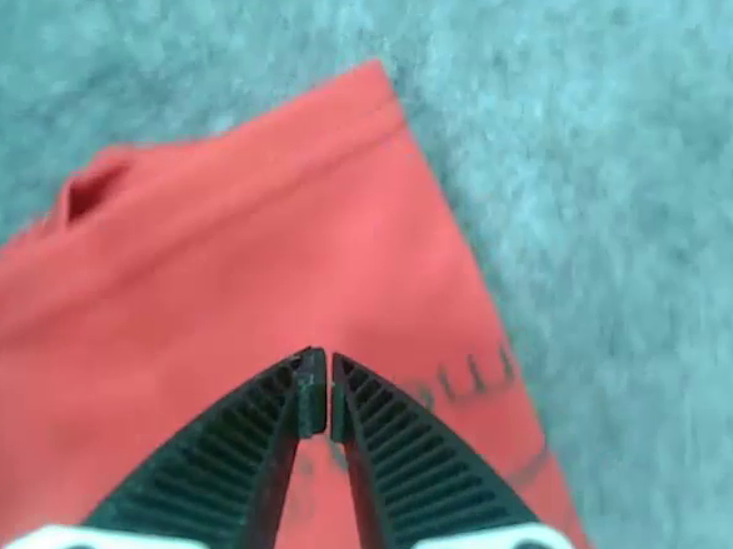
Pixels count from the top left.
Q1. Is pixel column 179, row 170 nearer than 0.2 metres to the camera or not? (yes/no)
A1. yes

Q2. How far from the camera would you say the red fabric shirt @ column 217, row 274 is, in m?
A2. 0.147

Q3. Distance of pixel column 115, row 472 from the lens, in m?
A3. 0.149

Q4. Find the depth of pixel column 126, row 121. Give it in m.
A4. 0.147

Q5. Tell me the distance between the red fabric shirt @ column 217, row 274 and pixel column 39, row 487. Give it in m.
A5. 0.072

